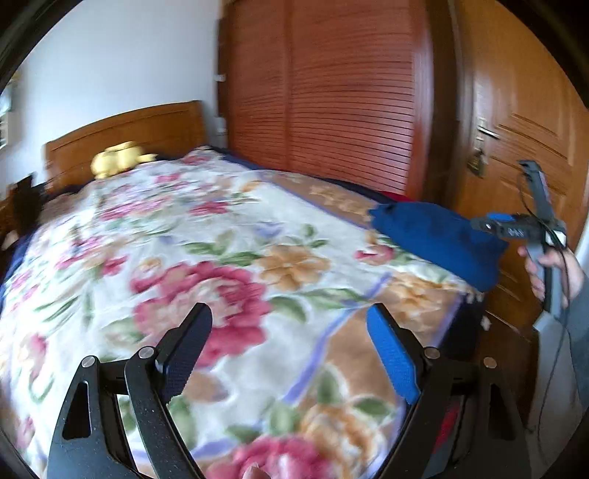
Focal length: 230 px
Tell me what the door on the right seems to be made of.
Brown wood
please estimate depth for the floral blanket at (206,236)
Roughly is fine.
58cm.
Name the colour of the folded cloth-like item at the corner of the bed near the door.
It is dark blue.
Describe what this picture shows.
A gripper's black and blue jaws point towards a bed with a floral cover in a bedroom, while a hand at the right holds another gripper-like device.
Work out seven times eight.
Fifty-six
